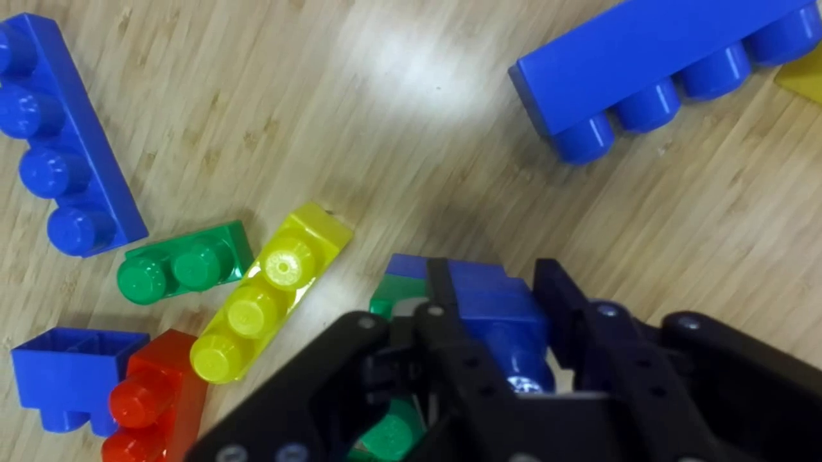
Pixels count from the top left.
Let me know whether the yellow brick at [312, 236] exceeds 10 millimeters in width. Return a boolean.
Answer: True
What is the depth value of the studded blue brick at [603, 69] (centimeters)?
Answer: The studded blue brick at [603, 69] sits 20.5 centimeters from the camera.
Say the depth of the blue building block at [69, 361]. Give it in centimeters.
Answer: The blue building block at [69, 361] lies at roughly 26.0 centimeters from the camera.
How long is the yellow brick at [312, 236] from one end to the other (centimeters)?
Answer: The longest measurement of the yellow brick at [312, 236] is around 9.9 centimeters.
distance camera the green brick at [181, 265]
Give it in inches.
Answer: Relative to the camera, the green brick at [181, 265] sits at a depth of 9.2 inches.
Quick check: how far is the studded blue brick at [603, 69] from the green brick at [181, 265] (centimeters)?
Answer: The real-world distance between the studded blue brick at [603, 69] and the green brick at [181, 265] is approximately 21.8 centimeters.
